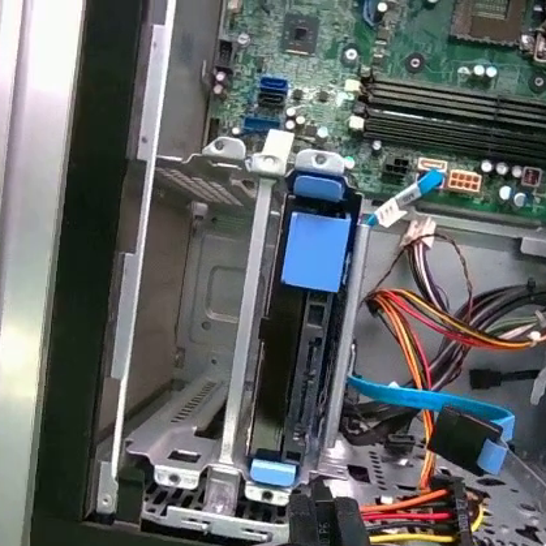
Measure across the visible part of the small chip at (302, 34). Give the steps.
Physical span ≈ 2.0 cm
Opposite edges: (283, 32), (317, 36)
Span in the image = √((317 - 283)² + (36 - 32)²) = 34 px
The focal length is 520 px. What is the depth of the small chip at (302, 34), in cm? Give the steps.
Depth = focal length × physical span / span in the image = 520 × 2.0 / 34 = 30.6 cm
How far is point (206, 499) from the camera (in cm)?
19.6
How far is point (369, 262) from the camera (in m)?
0.33
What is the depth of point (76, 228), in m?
0.17
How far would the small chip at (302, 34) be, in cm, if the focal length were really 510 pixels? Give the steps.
Depth = focal length × physical span / span in the image = 510 × 2.0 / 34 = 30.0 cm
